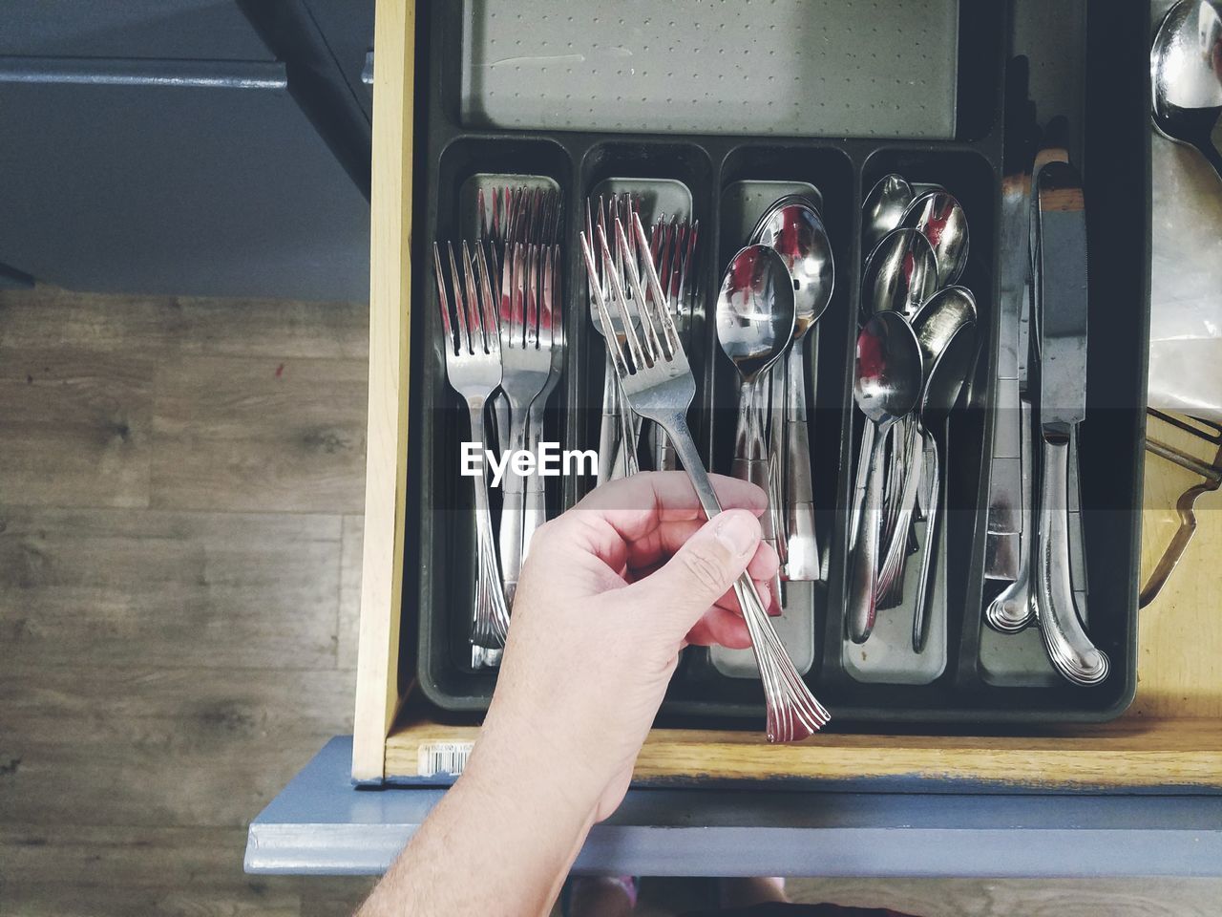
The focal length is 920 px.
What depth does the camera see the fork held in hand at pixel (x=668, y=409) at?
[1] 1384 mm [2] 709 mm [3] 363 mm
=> 3
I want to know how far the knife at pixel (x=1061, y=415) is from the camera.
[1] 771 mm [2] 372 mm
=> 2
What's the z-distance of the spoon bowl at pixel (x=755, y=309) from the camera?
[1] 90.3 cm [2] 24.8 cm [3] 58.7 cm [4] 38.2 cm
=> 4
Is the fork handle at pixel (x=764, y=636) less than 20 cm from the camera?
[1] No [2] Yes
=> 1
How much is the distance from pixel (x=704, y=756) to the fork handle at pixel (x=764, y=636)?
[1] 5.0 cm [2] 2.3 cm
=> 1
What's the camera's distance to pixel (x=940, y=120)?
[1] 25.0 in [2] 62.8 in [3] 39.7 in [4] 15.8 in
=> 4
